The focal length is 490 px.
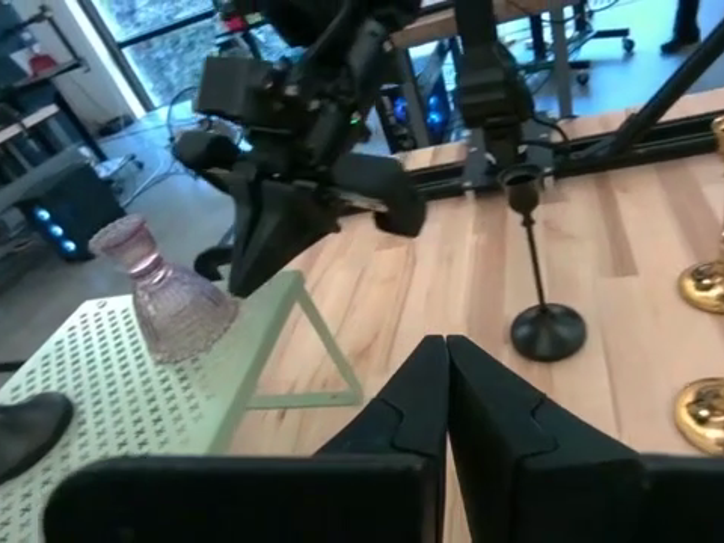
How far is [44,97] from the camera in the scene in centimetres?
445.9

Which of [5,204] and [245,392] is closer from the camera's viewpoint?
[245,392]

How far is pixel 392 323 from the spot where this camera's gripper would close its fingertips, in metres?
0.442

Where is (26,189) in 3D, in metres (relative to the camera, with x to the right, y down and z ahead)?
(-2.497, -0.614, 3.845)

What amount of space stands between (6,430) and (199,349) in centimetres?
12.6

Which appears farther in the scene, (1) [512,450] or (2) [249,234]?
(2) [249,234]

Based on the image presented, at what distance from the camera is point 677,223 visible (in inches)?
20.06

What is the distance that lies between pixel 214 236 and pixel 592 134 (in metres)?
2.833

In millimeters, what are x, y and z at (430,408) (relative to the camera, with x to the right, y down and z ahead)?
(10, 20, 70)

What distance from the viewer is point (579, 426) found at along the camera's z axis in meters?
0.063

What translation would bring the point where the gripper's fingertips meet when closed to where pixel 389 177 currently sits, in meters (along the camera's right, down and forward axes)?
(-0.003, -0.076, 0.179)

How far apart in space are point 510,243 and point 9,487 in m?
0.513

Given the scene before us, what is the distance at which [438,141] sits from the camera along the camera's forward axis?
2248 millimetres

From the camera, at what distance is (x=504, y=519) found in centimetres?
6.3

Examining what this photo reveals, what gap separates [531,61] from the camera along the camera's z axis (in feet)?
10.297

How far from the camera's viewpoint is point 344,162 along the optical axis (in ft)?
0.987

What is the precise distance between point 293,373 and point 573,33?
3708mm

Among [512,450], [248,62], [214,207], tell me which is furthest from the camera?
[214,207]

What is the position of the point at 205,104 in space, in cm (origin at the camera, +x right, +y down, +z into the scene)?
(-8.9, -9.6, 28.9)

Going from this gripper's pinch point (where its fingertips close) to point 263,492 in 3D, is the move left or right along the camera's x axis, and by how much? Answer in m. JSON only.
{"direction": "left", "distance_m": 0.026}

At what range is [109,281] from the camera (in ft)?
10.719

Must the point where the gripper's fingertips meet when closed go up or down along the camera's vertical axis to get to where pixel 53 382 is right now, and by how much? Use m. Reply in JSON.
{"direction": "down", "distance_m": 0.066}

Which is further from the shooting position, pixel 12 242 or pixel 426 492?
pixel 12 242

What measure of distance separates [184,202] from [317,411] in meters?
3.740

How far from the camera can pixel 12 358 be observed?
2.879 m

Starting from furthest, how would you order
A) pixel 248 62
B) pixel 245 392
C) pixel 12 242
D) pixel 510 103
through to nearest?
pixel 12 242, pixel 510 103, pixel 245 392, pixel 248 62

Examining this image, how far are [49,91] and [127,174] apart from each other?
0.895 metres
